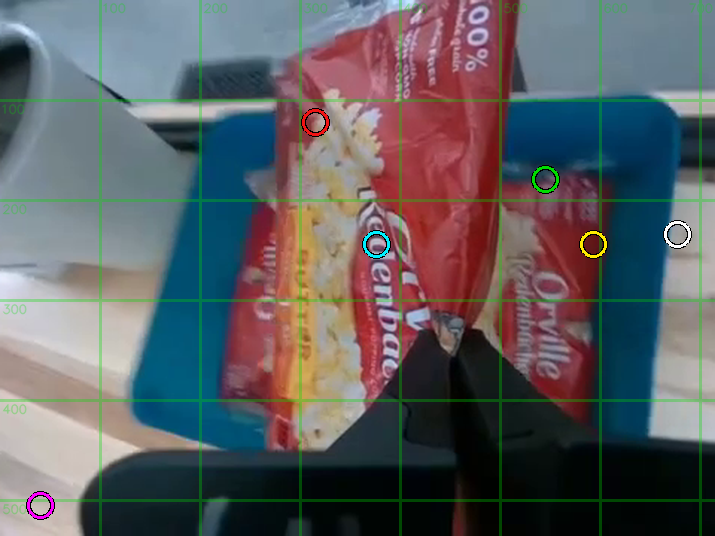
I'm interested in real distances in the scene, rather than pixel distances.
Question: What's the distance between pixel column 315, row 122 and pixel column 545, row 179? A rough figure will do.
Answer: approximately 0.15 meters

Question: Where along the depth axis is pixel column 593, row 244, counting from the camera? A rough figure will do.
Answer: approximately 0.23 meters

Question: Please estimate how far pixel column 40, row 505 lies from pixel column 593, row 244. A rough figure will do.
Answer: approximately 0.46 meters

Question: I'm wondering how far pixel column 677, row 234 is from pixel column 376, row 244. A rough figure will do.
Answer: approximately 0.20 meters

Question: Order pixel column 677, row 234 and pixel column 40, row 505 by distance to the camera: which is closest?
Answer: pixel column 677, row 234

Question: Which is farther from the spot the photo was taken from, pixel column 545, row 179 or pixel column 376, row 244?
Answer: pixel column 545, row 179

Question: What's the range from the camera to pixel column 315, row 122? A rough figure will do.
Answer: approximately 0.14 meters

